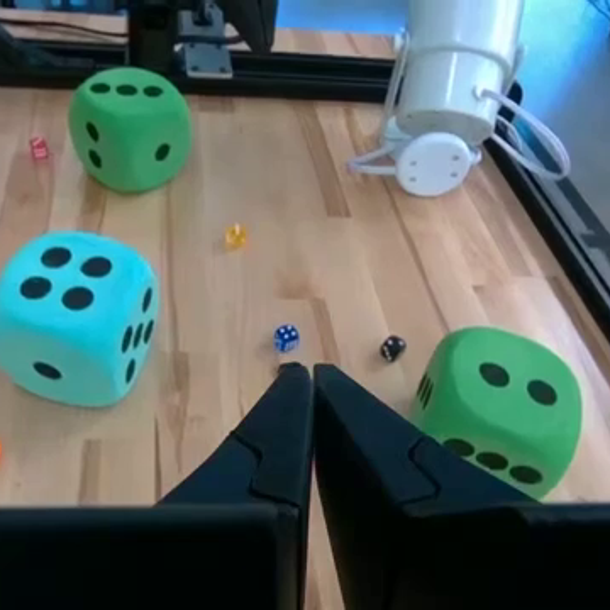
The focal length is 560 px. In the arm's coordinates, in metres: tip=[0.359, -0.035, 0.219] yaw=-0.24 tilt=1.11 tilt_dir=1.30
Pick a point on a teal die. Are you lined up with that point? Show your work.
Teal die: at (75, 295)
Spot straight below the gripper: below the picture
Gap right in the picture ≈ -0.110 m
Gap up in the picture ≈ 0.152 m
Picture right, in the arm's axes = (cos(yaw), sin(yaw)) = (cos(-0.24), sin(-0.24)) = (0.971, -0.238)
Picture up, in the arm's axes = (-sin(yaw), cos(yaw)) = (0.238, 0.971)
Move = gap right * picture right + gap up * picture up = -0.110 * (0.971, -0.238) + 0.152 * (0.238, 0.971) = (-0.071, 0.174) m
New position = tip + move = (0.359, -0.035) + (-0.071, 0.174) = (0.288, 0.139) m
Distance to move = sqrt((-0.071)^2 + 0.174^2) = 0.188 m
Lined up (within 0.02 m)? 0.188 >= 0.02, so no
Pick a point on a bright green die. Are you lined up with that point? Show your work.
Bright green die: at (131, 136)
Spot straight below the gripper: below the picture
Gap right in the picture ≈ -0.114 m
Gap up in the picture ≈ 0.341 m
Picture right, in the arm's axes = (cos(yaw), sin(yaw)) = (cos(-0.24), sin(-0.24)) = (0.971, -0.238)
Picture up, in the arm's axes = (-sin(yaw), cos(yaw)) = (0.238, 0.971)
Move = gap right * picture right + gap up * picture up = -0.114 * (0.971, -0.238) + 0.341 * (0.238, 0.971) = (-0.030, 0.358) m
New position = tip + move = (0.359, -0.035) + (-0.030, 0.358) = (0.329, 0.323) m
Distance to move = sqrt((-0.030)^2 + 0.358^2) = 0.359 m
Lined up (within 0.02 m)? 0.359 >= 0.02, so no
